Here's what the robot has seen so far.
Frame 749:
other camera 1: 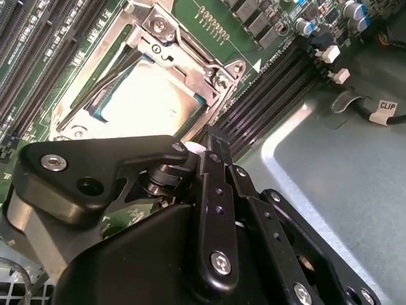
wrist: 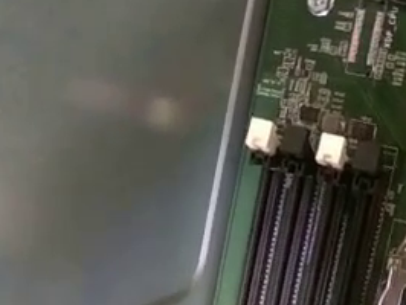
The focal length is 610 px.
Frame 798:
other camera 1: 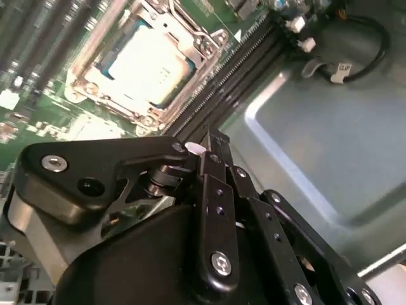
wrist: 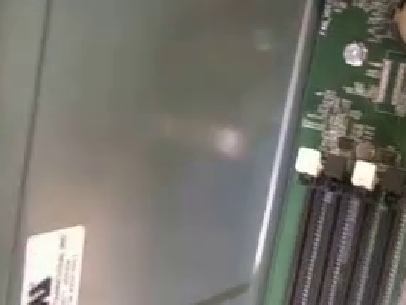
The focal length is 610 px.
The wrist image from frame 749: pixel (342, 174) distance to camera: 156 mm
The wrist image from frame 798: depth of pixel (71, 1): 122 mm
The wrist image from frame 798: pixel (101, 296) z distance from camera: 150 mm
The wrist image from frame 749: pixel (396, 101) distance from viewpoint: 160 mm
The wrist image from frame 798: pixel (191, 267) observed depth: 184 mm
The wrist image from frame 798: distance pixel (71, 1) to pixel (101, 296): 70 mm
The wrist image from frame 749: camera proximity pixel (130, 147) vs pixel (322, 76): Pixel (130, 147)
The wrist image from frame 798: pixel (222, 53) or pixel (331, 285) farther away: Pixel (331, 285)
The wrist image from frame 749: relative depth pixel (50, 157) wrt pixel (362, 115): -42 mm
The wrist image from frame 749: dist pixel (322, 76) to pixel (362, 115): 16 mm
